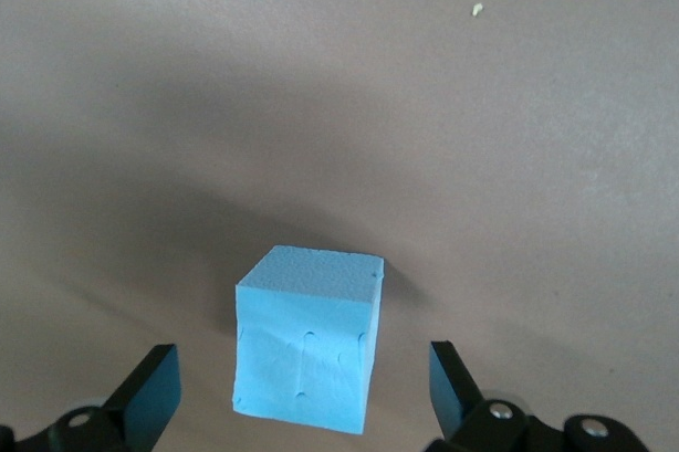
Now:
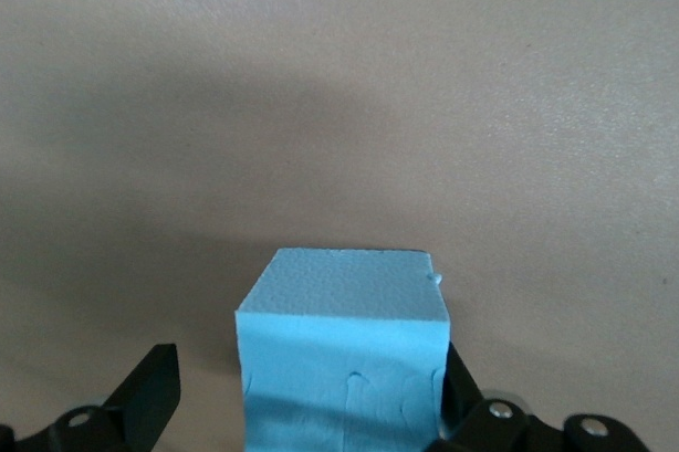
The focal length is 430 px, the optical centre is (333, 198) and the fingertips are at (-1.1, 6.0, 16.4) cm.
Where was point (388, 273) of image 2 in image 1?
[346, 269]
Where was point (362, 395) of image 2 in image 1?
[314, 348]
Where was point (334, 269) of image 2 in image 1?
[310, 263]
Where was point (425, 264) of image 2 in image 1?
[375, 265]
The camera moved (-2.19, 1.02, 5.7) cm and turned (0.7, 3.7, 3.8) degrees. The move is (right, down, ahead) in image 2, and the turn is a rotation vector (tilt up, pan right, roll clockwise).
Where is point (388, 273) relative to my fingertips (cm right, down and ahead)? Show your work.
Match in image 1: (346, 269)
Lens distortion: small
Corrected for the turn = (346, 269) rotated by (-0.7, -3.7, -3.8) degrees = (323, 274)
Parallax in x = 323 - 388 = -65 px
Pixels from centre = 323 - 333 = -10 px
Depth = (focal length · move right - pixels from centre · move ahead) / parallax = (430 · (-2.19) - (-10) · 5.7) / (-65) = (-941.7 - (-57)) / (-65) = -884.7 / (-65) = 13.6 cm
Right of the camera = (x - centre x) · depth / focal length = (388 - 333) · 13.6 / 430 = 1.7 cm
Down from the camera = (y - centre y) · depth / focal length = (273 - 198) · 13.6 / 430 = 2.4 cm
Offset = (right, down, depth) - fingertips = (1.7, 2.4, 13.6) - (-1.1, 6.0, 16.4) = (2.8, -3.6, -2.8) cm
Between the fingers? no
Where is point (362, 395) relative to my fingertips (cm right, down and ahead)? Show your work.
Match in image 1: (314, 348)
Lens distortion: small
Corrected for the turn = (314, 348) rotated by (-0.7, -3.7, -3.8) degrees = (296, 356)
Parallax in x = 296 - 362 = -66 px
Pixels from centre = 296 - 333 = -37 px
Depth = (focal length · move right - pixels from centre · move ahead) / parallax = (430 · (-2.19) - (-37) · 5.7) / (-66) = (-941.7 - (-210.9)) / (-66) = -730.8 / (-66) = 11.1 cm
Right of the camera = (x - centre x) · depth / focal length = (362 - 333) · 11.1 / 430 = 0.7 cm
Down from the camera = (y - centre y) · depth / focal length = (395 - 198) · 11.1 / 430 = 5.1 cm
Offset = (right, down, depth) - fingertips = (0.7, 5.1, 11.1) - (-1.1, 6.0, 16.4) = (1.8, -0.9, -5.3) cm
Between the fingers? no
